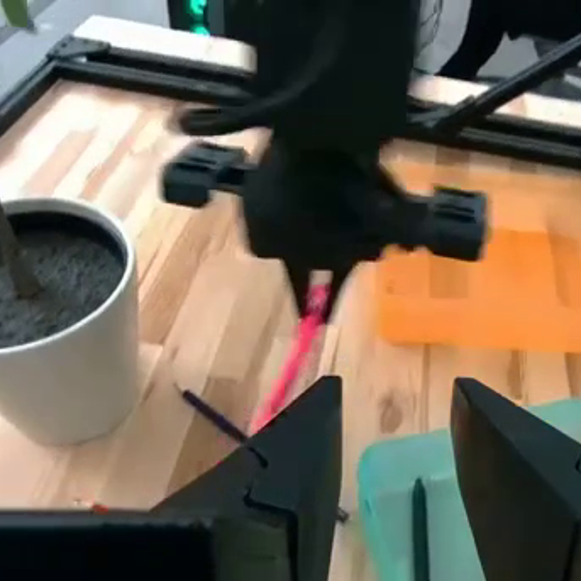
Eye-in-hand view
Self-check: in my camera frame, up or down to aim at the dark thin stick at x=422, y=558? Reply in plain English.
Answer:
In image space, the end effector points at the dark thin stick at x=422, y=558 after moving down.
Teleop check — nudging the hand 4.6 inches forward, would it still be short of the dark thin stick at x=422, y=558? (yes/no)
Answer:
yes
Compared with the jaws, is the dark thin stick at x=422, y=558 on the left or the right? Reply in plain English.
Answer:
Horizontally, the dark thin stick at x=422, y=558 is offset from the gripper to the right.
